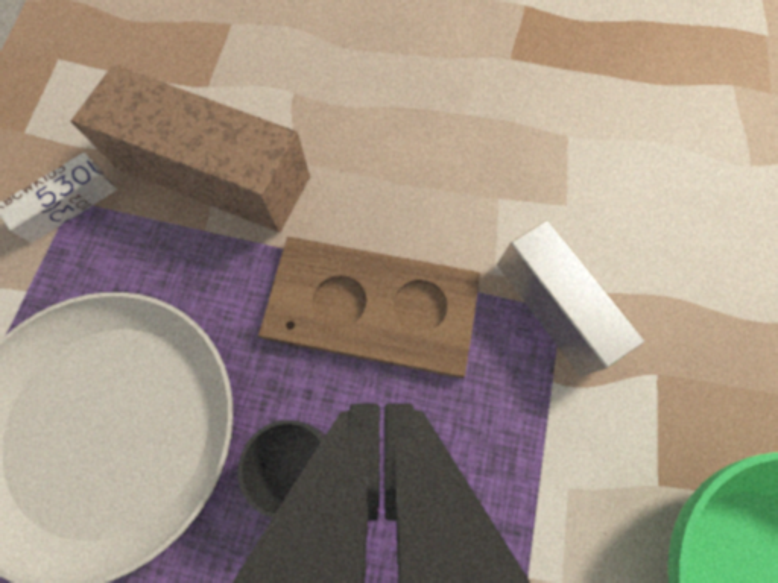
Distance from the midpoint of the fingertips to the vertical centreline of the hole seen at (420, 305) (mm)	67
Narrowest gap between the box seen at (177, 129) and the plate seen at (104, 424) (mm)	64
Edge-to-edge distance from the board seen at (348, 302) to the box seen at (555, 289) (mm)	13
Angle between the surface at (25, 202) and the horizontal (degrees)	0
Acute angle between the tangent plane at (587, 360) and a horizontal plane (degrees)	90
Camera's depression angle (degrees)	72
